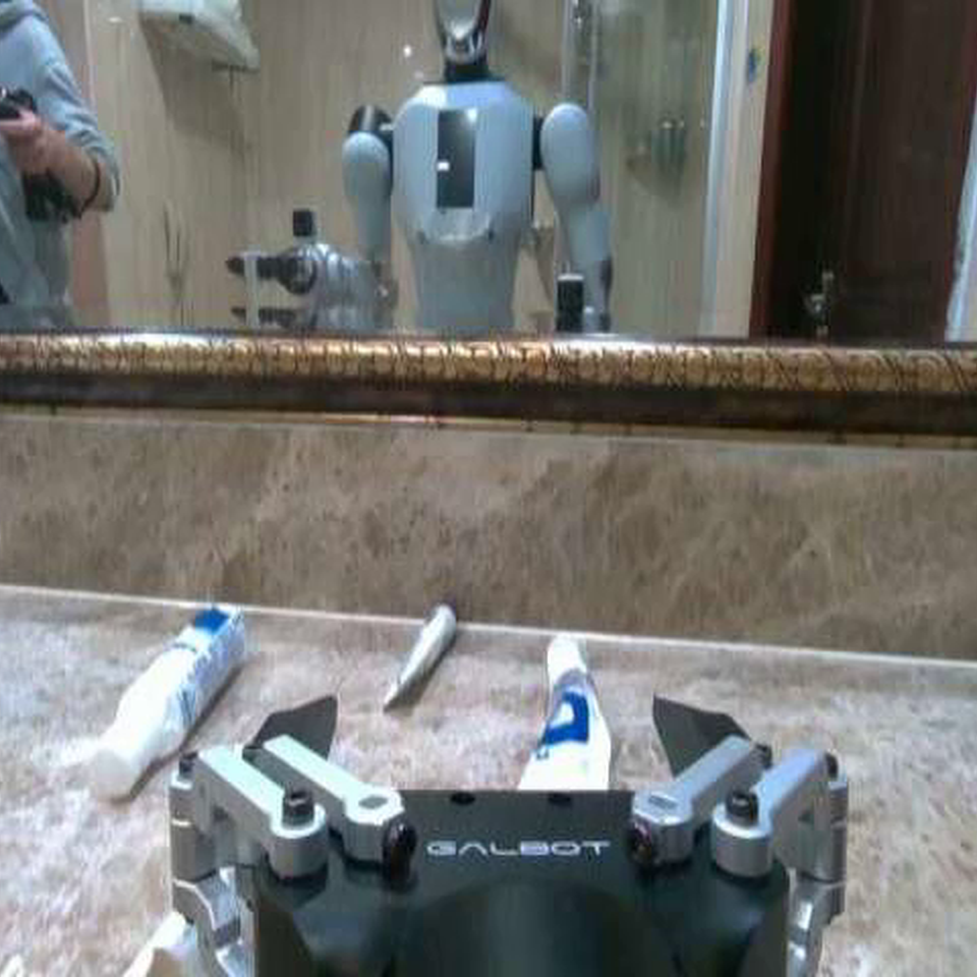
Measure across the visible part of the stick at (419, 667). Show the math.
Physical size ~ 8.0 cm
Endpoints: (401, 703), (452, 606)
Size in pixels = sqrt((452 - 401)**2 + (703 - 606)**2) = 110 px
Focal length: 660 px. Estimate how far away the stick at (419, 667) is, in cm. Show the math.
Depth = focal length * physical size / size in pixels = 660 * 8.0 / 110 = 48.0 cm
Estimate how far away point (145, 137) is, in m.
2.168
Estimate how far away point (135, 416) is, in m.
0.567
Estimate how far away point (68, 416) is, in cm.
57.6
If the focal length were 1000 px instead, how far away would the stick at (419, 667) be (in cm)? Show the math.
Depth = focal length * physical size / size in pixels = 1000 * 8.0 / 110 = 72.7 cm
